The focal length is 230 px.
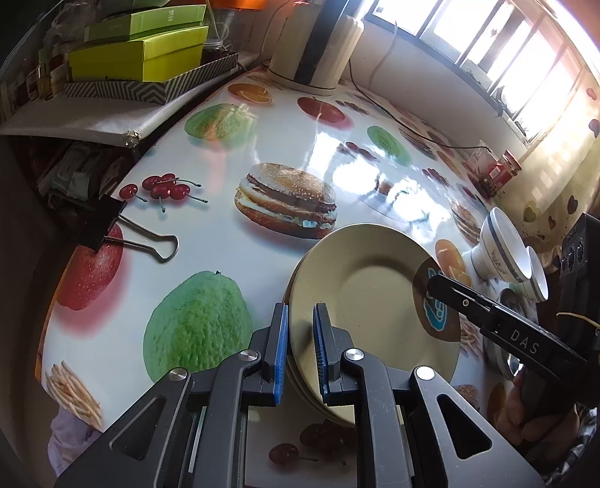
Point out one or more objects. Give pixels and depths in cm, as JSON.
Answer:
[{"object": "beige plate", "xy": [360, 300], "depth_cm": 14.8}, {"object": "binder clip", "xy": [124, 233], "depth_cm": 14.3}]

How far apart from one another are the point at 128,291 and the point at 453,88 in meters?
0.800

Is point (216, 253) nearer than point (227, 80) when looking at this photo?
Yes

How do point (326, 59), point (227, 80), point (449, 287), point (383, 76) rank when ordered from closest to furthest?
point (449, 287), point (326, 59), point (227, 80), point (383, 76)

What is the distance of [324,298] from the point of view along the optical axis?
0.136 meters

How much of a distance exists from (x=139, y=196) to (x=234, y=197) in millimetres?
87

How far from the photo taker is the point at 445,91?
43.5 centimetres

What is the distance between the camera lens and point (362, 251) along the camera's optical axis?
156 mm

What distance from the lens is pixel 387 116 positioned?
420 mm

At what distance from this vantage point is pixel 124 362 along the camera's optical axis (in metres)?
0.103

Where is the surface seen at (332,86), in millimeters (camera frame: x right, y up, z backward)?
(64, 314, -353)

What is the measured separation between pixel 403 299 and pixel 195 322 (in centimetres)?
14.9

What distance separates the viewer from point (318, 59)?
288 mm

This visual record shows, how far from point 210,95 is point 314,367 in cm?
35.7

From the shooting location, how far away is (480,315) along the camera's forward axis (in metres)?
0.104

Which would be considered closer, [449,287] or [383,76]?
[449,287]

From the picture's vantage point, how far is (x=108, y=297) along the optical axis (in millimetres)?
118

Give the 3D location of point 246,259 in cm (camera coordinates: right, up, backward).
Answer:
(-3.8, -0.6, -16.6)
